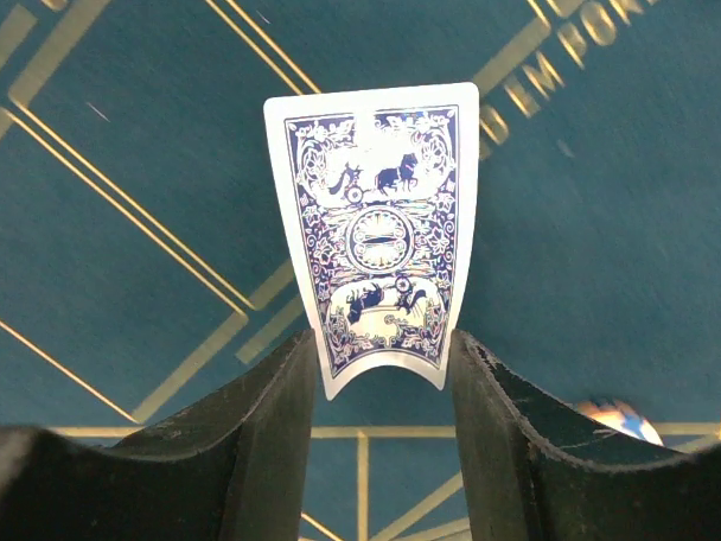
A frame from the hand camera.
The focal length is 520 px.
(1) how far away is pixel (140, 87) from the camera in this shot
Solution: 5.8 inches
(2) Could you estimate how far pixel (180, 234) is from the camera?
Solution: 6.4 inches
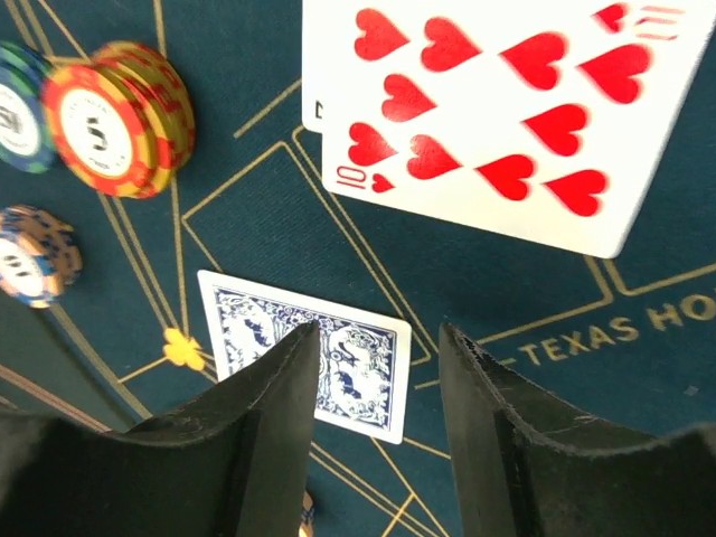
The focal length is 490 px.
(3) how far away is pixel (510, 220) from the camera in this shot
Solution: 5.3 inches
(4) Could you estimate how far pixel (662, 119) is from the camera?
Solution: 4.3 inches
